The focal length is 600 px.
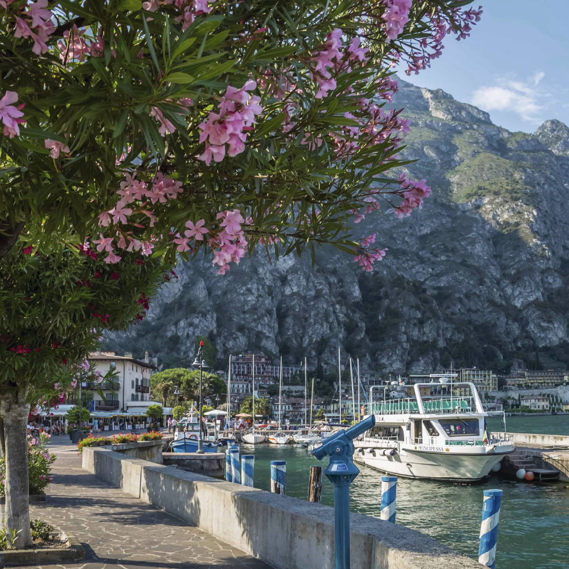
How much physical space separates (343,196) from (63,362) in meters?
4.07

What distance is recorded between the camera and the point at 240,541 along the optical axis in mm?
5833

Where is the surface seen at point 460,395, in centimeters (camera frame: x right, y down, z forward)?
(1134, 715, 3880)

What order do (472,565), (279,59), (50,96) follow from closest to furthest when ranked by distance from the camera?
(50,96), (279,59), (472,565)

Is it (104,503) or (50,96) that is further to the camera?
(104,503)

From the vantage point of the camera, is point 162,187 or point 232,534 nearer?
point 162,187

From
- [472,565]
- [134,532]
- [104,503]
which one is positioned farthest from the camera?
[104,503]

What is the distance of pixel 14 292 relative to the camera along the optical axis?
18.3 ft

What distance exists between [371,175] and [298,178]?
1.45 feet

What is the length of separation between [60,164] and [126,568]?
4220 millimetres

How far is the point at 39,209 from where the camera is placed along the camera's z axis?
250 cm

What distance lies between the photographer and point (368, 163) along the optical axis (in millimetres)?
2811

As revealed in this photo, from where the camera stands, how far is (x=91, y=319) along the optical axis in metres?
5.89

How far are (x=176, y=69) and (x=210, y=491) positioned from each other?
18.9ft

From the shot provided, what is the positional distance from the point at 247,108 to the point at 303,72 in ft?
3.63

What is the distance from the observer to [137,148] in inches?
87.2

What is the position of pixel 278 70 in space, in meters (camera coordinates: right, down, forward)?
(-0.03, -0.88, 2.48)

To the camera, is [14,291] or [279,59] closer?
[279,59]

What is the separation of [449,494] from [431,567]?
23.6 meters

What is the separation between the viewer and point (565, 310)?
7035 centimetres

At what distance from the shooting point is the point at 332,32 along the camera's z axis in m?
2.32

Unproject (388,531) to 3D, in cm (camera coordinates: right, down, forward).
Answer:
(71, 169, 413)

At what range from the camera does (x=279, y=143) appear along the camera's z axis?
2.56 metres
